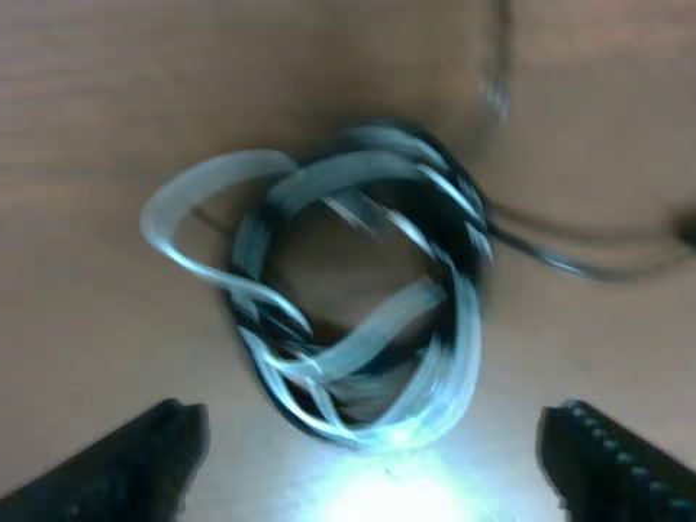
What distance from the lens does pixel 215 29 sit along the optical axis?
21.0 cm

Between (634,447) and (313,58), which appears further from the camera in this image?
(313,58)

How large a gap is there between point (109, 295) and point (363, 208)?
11.2 centimetres

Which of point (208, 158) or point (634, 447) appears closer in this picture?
point (634, 447)

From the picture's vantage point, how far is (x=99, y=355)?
20.0 cm

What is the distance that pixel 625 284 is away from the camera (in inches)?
7.88

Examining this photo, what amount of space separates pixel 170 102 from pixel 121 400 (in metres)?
0.128

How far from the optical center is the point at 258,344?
0.196 m

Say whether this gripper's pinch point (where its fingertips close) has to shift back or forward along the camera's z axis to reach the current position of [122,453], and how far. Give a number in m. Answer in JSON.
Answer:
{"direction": "back", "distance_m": 0.020}

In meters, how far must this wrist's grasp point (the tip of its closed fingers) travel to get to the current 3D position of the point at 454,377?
0.112

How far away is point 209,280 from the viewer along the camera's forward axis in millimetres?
202

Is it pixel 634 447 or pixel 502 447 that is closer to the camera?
pixel 634 447

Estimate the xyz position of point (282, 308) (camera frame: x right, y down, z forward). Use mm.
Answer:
(-27, 19, 196)

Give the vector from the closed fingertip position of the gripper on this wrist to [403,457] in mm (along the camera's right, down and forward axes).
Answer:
(19, 48, 100)

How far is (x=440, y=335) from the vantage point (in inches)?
7.83

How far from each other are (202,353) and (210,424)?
0.029m

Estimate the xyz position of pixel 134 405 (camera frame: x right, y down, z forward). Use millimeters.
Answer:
(-88, 59, 198)

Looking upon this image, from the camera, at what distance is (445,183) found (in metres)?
0.202

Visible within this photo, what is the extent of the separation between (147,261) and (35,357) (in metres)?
0.059

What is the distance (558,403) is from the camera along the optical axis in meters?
0.196

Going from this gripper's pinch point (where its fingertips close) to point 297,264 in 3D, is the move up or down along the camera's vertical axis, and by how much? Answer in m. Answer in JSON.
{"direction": "up", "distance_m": 0.032}

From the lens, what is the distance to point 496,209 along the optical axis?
0.666 ft

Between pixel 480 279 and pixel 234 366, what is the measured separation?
0.111m

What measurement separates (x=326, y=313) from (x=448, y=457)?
0.260ft

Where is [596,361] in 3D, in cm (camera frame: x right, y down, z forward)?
(10.8, 4.4, 19.8)
